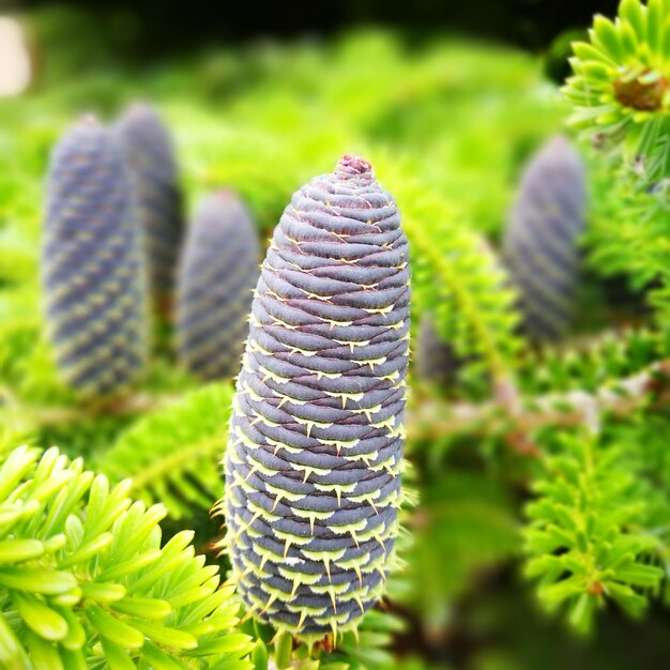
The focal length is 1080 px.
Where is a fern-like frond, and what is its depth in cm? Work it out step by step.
Pixel: (589, 533)
Endpoints: (580, 435), (591, 627)
Size in the image = sqrt((591 - 580)**2 + (627 - 435)**2) = 192 px
Actual size ~ 3.1 cm
Distance = focal length * actual size / size in the image = 1080 * 3.1 / 192 = 17.4 cm
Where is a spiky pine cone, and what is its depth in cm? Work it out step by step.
Pixel: (322, 410)
Endpoints: (300, 635), (348, 156)
Size in the image = sqrt((348 - 300)**2 + (635 - 156)**2) = 481 px
Actual size ~ 6.6 cm
Distance = focal length * actual size / size in the image = 1080 * 6.6 / 481 = 14.8 cm
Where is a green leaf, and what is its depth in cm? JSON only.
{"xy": [113, 628], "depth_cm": 13.5}
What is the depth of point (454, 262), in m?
0.21
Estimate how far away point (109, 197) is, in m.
0.23
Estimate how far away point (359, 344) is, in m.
0.14
